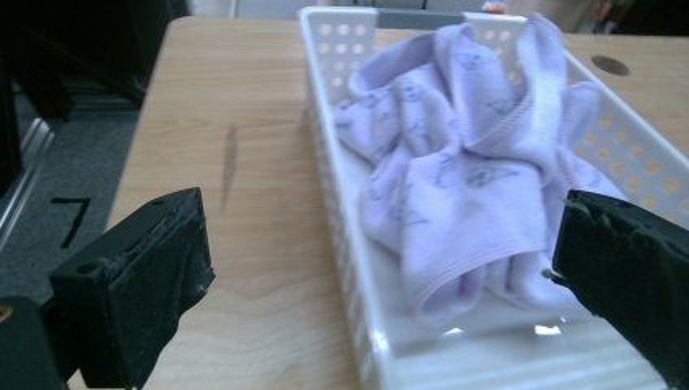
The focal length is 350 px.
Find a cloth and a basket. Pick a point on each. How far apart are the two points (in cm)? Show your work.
Cloth: pixel (462, 135), depth ≈ 23.1 cm
Basket: pixel (511, 348), depth ≈ 20.3 cm
Difference across the image ≈ 12.9 cm
Depth difference = 23.1 − 20.3 = 2.8 cm
Straight-line distance = √(difference across the image² + depth difference²) = √(12.9² + 2.8²) = 13.2 cm
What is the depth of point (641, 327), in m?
0.069
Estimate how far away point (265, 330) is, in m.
0.194
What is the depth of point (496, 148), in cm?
20.5
